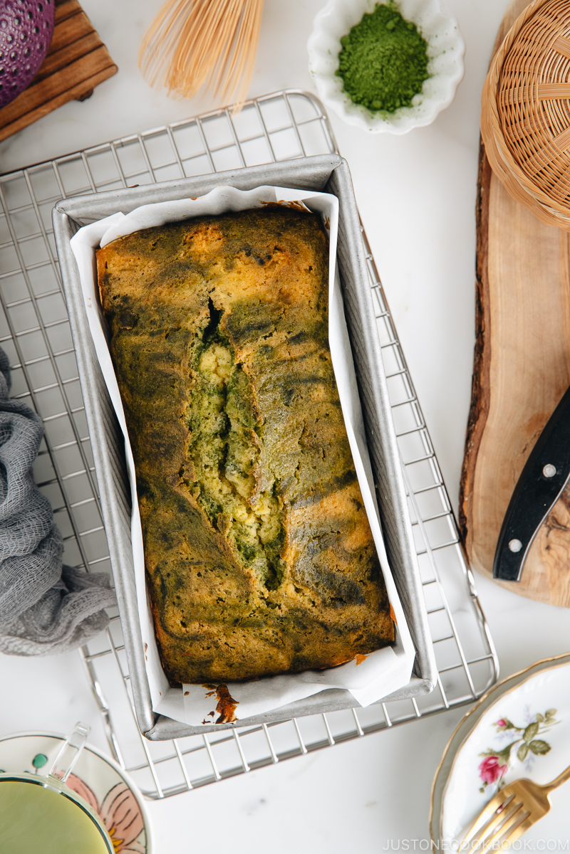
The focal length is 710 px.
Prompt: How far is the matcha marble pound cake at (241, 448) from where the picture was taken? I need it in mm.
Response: 287 mm

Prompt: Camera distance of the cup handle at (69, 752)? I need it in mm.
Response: 344 mm

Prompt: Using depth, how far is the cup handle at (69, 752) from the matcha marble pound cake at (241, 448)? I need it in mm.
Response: 182 mm

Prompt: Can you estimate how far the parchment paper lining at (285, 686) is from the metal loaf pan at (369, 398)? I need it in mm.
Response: 127 mm

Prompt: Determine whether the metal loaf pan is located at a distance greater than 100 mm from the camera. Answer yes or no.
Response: yes

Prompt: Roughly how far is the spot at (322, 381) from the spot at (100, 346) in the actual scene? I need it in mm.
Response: 93 mm

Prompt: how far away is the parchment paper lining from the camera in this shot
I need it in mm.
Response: 299 mm

